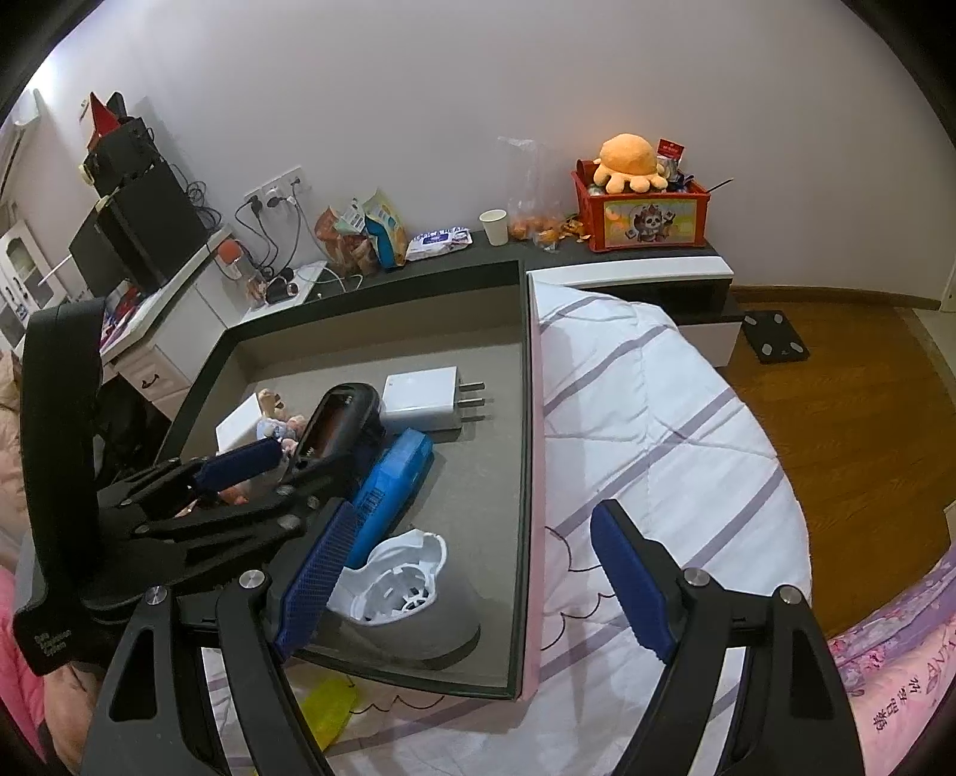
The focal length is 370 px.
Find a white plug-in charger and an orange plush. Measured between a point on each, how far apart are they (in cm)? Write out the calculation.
White plug-in charger: pixel (423, 400), depth ≈ 21.5 cm
Orange plush: pixel (628, 160), depth ≈ 66.3 cm
Offset in the image plane ≈ 70.5 cm
Depth offset = 66.3 - 21.5 = 44.8 cm
Distance = √(offset in the image plane² + depth offset²) = √(70.5² + 44.8²) = 83.5 cm
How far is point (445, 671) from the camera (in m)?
0.141
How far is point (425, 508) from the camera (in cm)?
19.7
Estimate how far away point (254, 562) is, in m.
0.095
